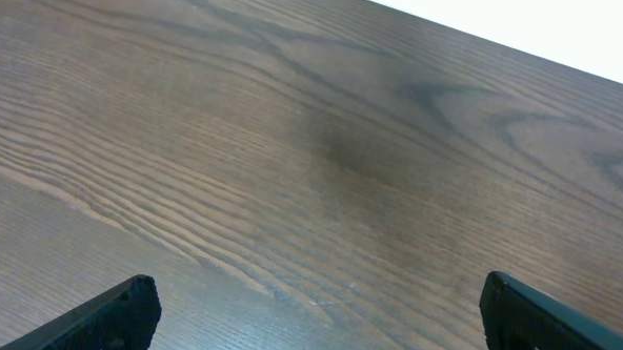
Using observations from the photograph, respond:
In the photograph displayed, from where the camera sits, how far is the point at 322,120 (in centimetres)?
35.9

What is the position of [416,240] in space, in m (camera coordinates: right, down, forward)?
(0.100, 0.062, 0.325)

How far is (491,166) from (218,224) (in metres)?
0.28

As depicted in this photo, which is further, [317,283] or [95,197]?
[95,197]

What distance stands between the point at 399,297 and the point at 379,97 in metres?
0.20

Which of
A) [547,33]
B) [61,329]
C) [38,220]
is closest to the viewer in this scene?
[61,329]

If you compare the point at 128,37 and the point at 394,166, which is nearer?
the point at 394,166

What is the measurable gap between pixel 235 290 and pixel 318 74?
23.8 cm

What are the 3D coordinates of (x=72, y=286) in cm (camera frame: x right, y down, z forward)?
(-22.1, 10.3, 31.4)

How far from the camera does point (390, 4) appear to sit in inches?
15.71

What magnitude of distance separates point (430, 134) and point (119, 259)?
0.33 metres

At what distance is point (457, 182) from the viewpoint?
1.118 feet

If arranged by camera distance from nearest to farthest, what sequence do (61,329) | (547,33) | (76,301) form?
(61,329) → (76,301) → (547,33)

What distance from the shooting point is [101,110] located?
1.190 feet

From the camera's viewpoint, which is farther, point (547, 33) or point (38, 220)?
point (547, 33)

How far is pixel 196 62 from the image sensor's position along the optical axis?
1.243ft

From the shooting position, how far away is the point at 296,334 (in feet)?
0.99

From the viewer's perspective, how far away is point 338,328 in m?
0.30

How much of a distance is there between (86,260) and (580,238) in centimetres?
47.1

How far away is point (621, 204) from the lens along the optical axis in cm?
33.5

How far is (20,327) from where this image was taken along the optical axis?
0.30 metres

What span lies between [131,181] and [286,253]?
0.17 meters

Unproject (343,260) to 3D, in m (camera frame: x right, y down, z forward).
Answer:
(0.030, 0.079, 0.320)
